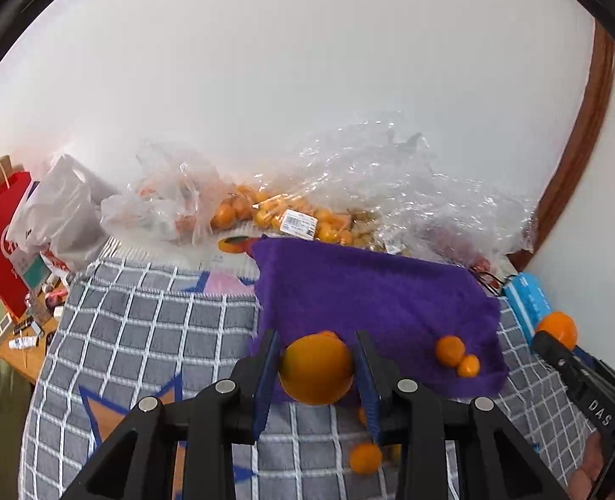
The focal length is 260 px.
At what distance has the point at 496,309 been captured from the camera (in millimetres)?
316

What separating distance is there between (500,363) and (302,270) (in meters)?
0.317

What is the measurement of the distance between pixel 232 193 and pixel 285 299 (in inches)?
8.69

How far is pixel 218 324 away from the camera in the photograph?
0.282 metres

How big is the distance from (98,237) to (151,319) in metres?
0.273

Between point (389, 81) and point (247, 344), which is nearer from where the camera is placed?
point (247, 344)

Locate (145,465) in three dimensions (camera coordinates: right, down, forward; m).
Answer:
(-0.041, 0.051, 0.038)

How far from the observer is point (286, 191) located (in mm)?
408

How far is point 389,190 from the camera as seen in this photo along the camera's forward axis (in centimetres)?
41.2

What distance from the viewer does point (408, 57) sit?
32.5 cm

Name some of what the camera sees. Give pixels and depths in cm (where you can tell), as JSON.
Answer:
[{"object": "purple cloth", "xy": [375, 298], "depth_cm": 35.5}, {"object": "grey checked blanket", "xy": [149, 315], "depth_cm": 26.9}, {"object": "red paper bag", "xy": [1, 239]}]

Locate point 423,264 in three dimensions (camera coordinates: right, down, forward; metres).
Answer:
(0.186, 0.022, 0.393)

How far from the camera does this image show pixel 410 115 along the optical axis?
39.5cm

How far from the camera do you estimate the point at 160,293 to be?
0.293 meters

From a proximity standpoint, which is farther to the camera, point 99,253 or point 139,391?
point 99,253

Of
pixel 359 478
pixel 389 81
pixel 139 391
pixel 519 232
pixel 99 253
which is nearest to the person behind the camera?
pixel 359 478

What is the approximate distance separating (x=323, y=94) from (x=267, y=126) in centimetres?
10.6

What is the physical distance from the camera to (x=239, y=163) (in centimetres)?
43.9
